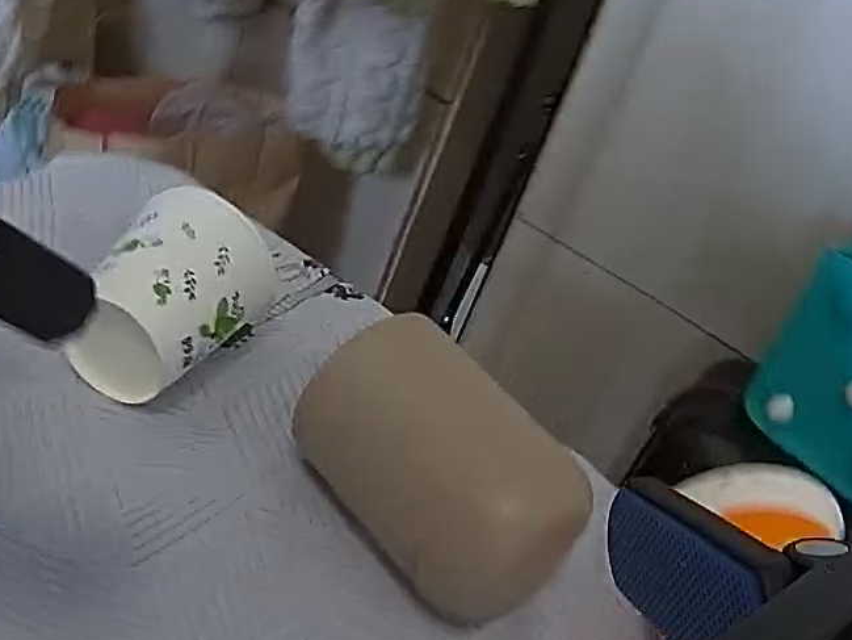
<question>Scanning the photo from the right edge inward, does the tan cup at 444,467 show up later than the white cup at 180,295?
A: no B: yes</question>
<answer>A</answer>
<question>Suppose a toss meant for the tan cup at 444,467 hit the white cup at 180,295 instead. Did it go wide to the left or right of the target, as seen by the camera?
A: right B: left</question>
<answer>B</answer>
